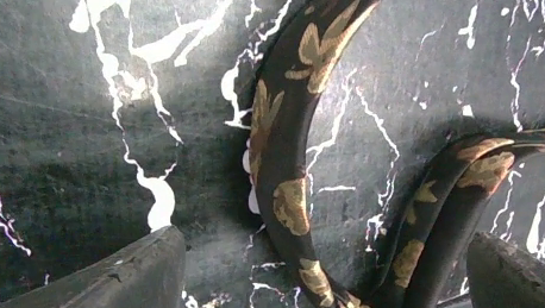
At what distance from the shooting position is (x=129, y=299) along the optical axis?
112 millimetres

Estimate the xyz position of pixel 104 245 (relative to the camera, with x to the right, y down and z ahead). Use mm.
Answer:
(-51, 28, 163)

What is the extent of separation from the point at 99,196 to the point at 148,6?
57mm

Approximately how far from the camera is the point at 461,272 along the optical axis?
0.243 m

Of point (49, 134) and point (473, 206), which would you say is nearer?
point (49, 134)

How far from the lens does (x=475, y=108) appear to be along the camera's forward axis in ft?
0.701

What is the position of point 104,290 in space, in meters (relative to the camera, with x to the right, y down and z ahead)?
(-0.032, 0.026, 0.101)

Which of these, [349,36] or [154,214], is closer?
[349,36]

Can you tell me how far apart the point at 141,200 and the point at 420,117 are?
11.0cm

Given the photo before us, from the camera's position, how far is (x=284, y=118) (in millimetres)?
147

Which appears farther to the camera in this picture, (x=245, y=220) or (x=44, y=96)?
(x=245, y=220)

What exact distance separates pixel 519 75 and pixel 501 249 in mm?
129

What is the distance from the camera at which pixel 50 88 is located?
5.68 inches

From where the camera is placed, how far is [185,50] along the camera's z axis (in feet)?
0.510

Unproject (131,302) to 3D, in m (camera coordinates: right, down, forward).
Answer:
(-0.030, 0.032, 0.113)

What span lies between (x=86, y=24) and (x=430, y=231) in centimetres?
14.1

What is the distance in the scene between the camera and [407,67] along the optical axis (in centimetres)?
19.2

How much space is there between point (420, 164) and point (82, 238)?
0.426 ft

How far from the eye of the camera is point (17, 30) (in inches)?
5.40

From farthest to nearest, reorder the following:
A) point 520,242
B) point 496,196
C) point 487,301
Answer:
1. point 520,242
2. point 496,196
3. point 487,301

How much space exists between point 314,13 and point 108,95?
63mm

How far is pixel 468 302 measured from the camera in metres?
0.257

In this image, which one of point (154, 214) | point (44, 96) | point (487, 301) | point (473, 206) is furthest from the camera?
point (473, 206)
